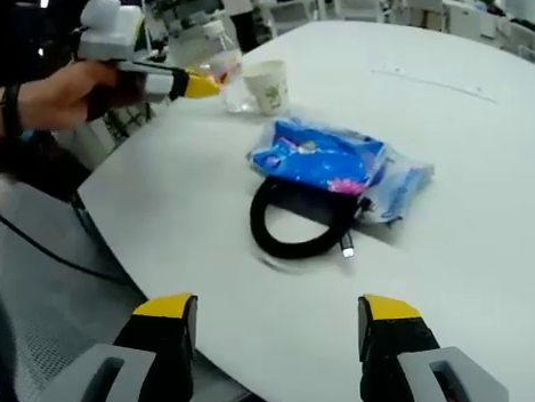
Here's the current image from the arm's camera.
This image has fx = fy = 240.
If the camera focused exactly on the wet-wipe pack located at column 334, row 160, would the paper cup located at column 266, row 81 be blurred because it lies in front of the focus or behind the focus?
Answer: behind the focus
If the only one of the paper cup and the wet-wipe pack left unmoved is the one nearest the lens, is the wet-wipe pack left unmoved?
Answer: yes
